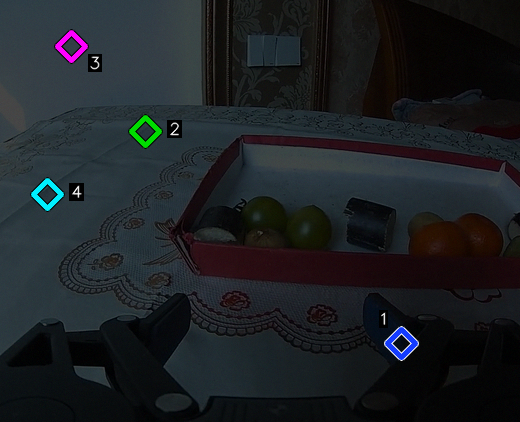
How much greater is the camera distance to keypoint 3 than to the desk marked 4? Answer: 378 millimetres
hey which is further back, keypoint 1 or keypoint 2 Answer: keypoint 2
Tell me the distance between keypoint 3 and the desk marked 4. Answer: 589 millimetres
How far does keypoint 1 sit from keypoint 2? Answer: 494 millimetres
